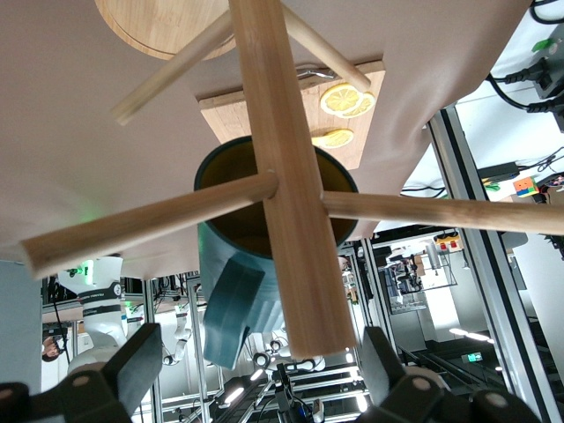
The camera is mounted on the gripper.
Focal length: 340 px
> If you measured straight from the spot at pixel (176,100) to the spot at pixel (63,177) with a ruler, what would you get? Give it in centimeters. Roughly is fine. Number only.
28
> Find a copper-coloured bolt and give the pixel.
no copper-coloured bolt in view
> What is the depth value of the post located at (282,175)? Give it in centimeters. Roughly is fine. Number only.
13
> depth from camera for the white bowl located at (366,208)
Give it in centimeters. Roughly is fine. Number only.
no white bowl in this image
